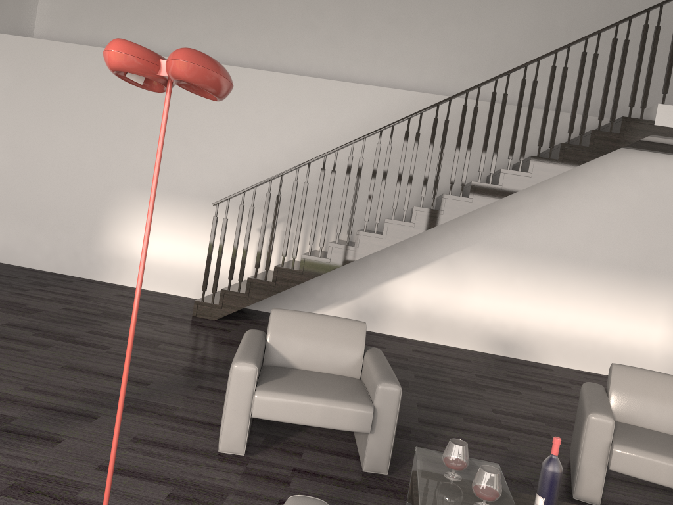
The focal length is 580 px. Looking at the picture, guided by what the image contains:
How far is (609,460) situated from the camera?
125 inches

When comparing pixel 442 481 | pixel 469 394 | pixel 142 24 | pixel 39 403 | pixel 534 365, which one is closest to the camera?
pixel 442 481

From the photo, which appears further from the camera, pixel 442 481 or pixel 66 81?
pixel 66 81

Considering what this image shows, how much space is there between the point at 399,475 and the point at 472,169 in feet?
14.8

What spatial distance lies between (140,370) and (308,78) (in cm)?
428

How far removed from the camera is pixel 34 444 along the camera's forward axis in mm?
2954

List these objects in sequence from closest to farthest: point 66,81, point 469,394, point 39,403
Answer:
point 39,403, point 469,394, point 66,81

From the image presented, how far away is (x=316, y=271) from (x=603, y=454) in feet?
11.8

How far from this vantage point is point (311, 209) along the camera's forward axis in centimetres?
729

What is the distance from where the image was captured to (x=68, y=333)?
16.4 feet

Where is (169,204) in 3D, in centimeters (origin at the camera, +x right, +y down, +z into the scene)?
(-215, -32, 749)

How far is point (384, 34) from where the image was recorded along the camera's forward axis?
26.7 feet

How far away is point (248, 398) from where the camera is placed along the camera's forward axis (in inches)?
123

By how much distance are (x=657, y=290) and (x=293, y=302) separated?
4.35 m

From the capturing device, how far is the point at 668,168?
681 cm

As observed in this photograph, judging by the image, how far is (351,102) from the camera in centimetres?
721

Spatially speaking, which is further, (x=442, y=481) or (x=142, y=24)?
(x=142, y=24)

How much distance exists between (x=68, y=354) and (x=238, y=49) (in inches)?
210

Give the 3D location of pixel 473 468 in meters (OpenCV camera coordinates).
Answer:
(0.63, 1.10, 2.68)

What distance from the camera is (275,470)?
3.10 meters

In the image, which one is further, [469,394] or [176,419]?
[469,394]

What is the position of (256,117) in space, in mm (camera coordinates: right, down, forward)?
(-1007, -1419, 7344)

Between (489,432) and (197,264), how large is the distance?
14.6ft
